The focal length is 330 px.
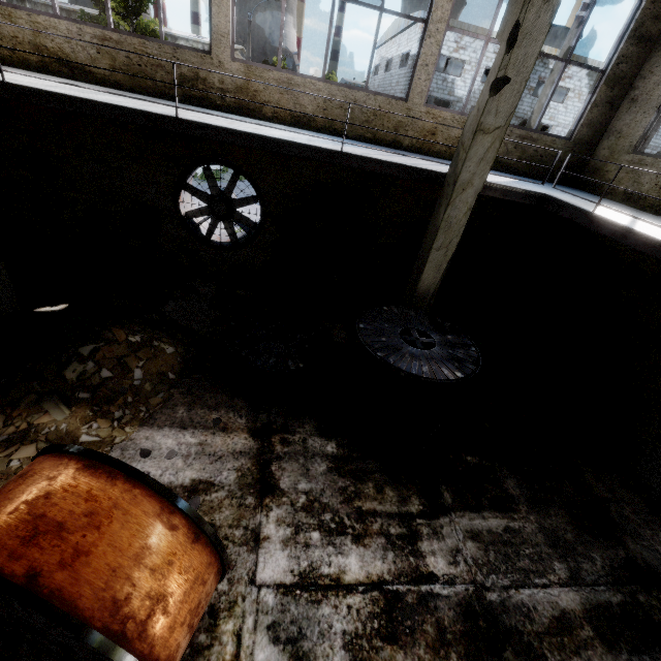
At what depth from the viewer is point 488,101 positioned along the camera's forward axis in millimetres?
4656

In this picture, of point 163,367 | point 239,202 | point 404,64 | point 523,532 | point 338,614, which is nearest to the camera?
point 338,614

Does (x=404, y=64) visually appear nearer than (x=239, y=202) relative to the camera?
No

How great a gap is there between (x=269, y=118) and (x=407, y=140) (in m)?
3.14

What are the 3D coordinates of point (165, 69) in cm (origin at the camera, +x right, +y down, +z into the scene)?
(-329, -521, 660)

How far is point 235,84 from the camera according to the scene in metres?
6.80

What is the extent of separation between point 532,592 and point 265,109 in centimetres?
949

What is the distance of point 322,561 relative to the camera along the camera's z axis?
4.15m

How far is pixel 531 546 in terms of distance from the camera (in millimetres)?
4797

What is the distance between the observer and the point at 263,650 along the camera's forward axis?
134 inches

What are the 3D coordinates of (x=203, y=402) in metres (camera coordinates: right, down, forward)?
(-2.22, 1.26, 5.80)

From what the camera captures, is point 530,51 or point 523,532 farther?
point 523,532

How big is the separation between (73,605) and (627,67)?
466 inches

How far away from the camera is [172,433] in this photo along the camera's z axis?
5203 millimetres

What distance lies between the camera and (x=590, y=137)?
779 cm

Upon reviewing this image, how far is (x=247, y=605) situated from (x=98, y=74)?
9.41 m

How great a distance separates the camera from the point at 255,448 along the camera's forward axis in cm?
525

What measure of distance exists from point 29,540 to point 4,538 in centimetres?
16

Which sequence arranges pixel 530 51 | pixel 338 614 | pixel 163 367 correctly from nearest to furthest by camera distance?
1. pixel 338 614
2. pixel 530 51
3. pixel 163 367

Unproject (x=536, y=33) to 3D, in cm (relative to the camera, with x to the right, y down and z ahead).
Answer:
(265, -383, 426)

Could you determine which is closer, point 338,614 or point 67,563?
point 67,563

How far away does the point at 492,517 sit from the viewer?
16.6ft

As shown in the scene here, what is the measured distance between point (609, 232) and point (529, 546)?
471 centimetres
